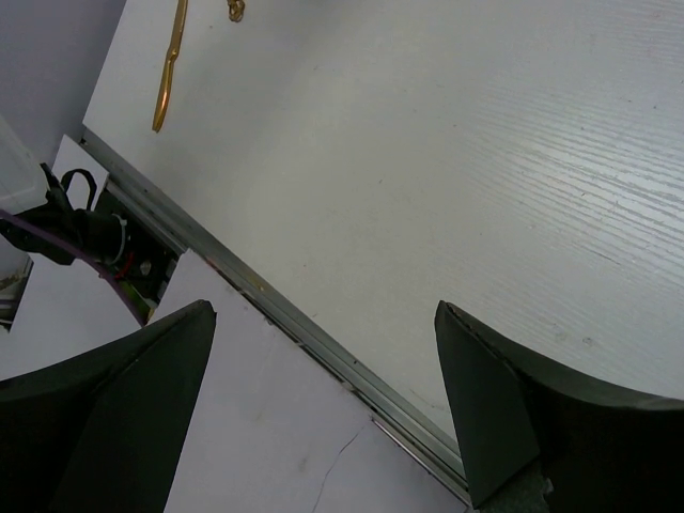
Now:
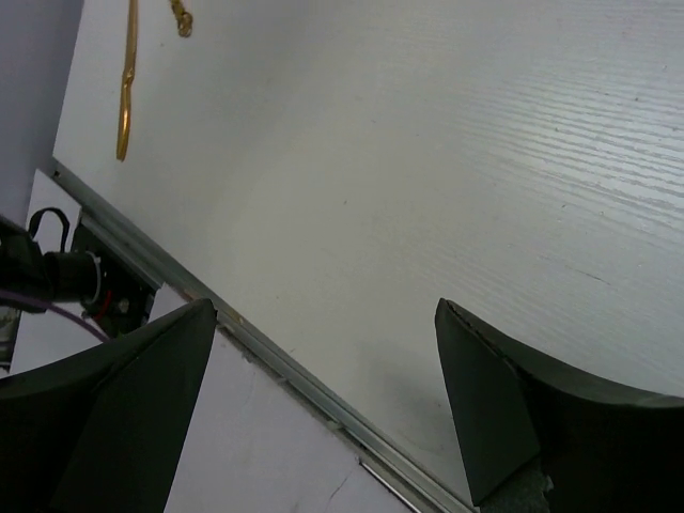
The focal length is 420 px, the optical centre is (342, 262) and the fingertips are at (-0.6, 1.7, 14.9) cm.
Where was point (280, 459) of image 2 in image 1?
[292, 416]
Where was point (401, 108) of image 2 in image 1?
[438, 100]
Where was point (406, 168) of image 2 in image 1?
[439, 153]
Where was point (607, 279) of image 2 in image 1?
[618, 260]
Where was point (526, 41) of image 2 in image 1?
[561, 50]
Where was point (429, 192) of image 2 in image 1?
[459, 176]
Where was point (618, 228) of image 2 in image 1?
[630, 215]
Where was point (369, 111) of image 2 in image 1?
[406, 100]
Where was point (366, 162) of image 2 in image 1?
[399, 146]
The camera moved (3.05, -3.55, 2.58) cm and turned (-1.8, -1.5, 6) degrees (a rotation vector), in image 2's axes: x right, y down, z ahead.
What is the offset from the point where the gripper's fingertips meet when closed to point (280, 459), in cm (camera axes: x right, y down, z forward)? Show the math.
Match in image 1: (292, 416)
Lens distortion: small
With the camera's turn undone = (292, 416) rotated by (1.8, 1.5, -6) degrees = (319, 405)
Disparity in y = 405 − 459 = -54 px
Pixels from centre = 405 − 262 = 143 px
Depth = (focal length × move down − pixels from centre × move ahead) / disparity = (420 × (-3.55) − 143 × 2.58) / (-54) = (-1491 − 368.94) / (-54) = -1859.94 / (-54) = 34.4 cm
Right of the camera = (x − centre x) × depth / focal length = (280 − 342) × 34.4 / 420 = -5.1 cm
Down from the camera = (y − centre y) × depth / focal length = (459 − 262) × 34.4 / 420 = 16.1 cm
Offset = (right, down, depth) − fingertips = (-5.1, 16.1, 34.4) − (-0.6, 1.7, 14.9) = (-4.5, 14.4, 19.5) cm
Between the fingers? no
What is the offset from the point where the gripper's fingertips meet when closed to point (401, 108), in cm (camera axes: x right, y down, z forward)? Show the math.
Match in image 1: (438, 100)
Lens distortion: small
With the camera's turn undone = (438, 100) rotated by (1.8, 1.5, -6) degrees = (432, 74)
Disparity in y = 74 − 108 = -34 px
Pixels from centre = 74 − 262 = -188 px
Depth = (focal length × move down − pixels from centre × move ahead) / disparity = (420 × (-3.55) − (-188) × 2.58) / (-34) = (-1491 − (-485.04)) / (-34) = -1005.96 / (-34) = 29.6 cm
Right of the camera = (x − centre x) × depth / focal length = (401 − 342) × 29.6 / 420 = 4.2 cm
Down from the camera = (y − centre y) × depth / focal length = (108 − 262) × 29.6 / 420 = -10.9 cm
Offset = (right, down, depth) − fingertips = (4.2, -10.9, 29.6) − (-0.6, 1.7, 14.9) = (4.8, -12.6, 14.7) cm
Between the fingers? no
